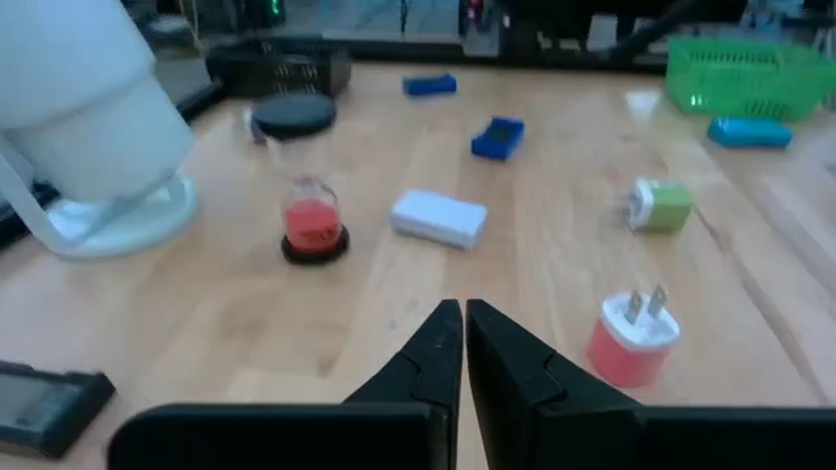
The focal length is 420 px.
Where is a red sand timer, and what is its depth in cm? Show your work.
Pixel: (315, 243)
Endpoints: (315, 178), (315, 263)
Size in pixels = 263 - 178 = 85 px
True size ≈ 5.4 cm
Depth = focal length × true size / size in pixels = 420 × 5.4 / 85 = 26.7 cm
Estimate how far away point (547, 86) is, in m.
0.55
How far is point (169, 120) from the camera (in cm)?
28.2
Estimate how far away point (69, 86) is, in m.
0.23
